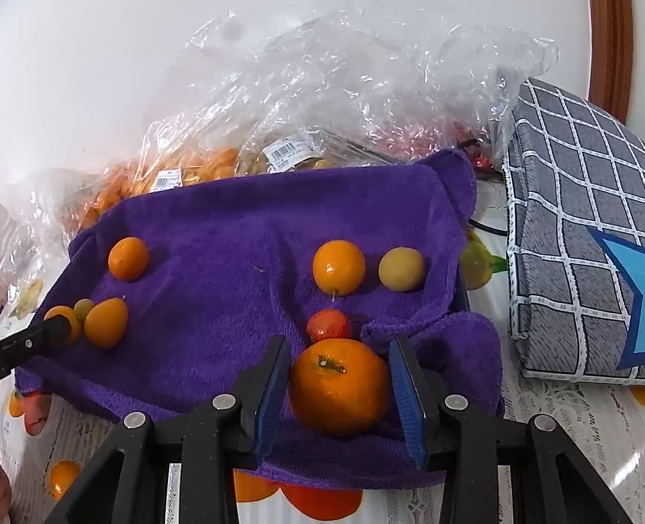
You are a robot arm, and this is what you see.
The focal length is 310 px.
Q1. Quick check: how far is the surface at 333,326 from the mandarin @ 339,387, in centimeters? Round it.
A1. The segment joining the surface at 333,326 and the mandarin @ 339,387 has a length of 5 cm.

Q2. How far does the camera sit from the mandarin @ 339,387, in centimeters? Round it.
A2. The z-distance from the camera to the mandarin @ 339,387 is 10 cm.

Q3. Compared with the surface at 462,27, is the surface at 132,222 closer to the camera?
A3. Nope.

